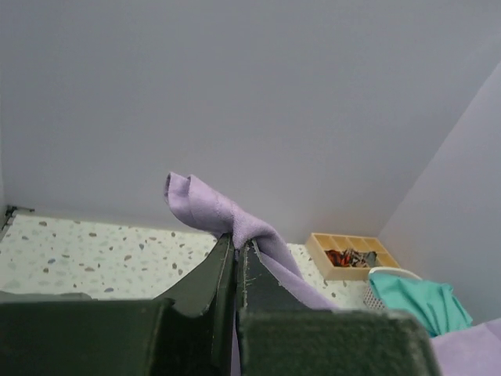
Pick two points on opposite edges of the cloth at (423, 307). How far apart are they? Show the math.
Physical size ~ 21.7 cm
Endpoints: (383, 300), (469, 315)
Apparent size = sqrt((469 - 383)**2 + (315 - 300)**2) = 87 px
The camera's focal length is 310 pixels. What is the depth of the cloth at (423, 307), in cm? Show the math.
Depth = focal length * physical size / apparent size = 310 * 21.7 / 87 = 77.3 cm
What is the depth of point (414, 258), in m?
1.029
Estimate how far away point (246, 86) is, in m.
0.741
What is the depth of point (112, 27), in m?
0.608
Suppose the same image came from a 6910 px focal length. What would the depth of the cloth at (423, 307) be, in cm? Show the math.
Depth = focal length * physical size / apparent size = 6910 * 21.7 / 87 = 1723.5 cm
